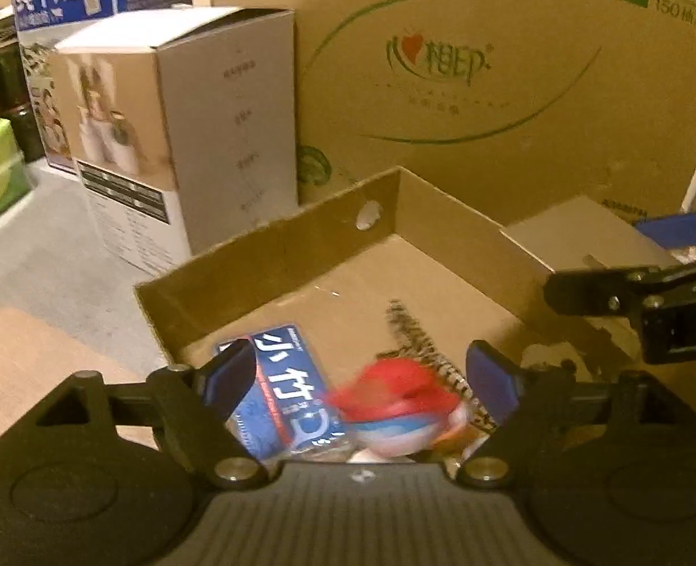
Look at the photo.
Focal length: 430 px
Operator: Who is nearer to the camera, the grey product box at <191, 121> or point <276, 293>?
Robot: the grey product box at <191, 121>
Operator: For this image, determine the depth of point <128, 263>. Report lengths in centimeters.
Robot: around 32.1 cm
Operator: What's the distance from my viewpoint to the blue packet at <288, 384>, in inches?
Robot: around 8.4 in
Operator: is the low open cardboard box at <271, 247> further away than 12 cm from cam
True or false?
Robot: true
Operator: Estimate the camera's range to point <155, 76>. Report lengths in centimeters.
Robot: around 18.4 cm
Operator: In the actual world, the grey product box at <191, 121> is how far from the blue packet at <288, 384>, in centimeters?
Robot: around 15.5 cm
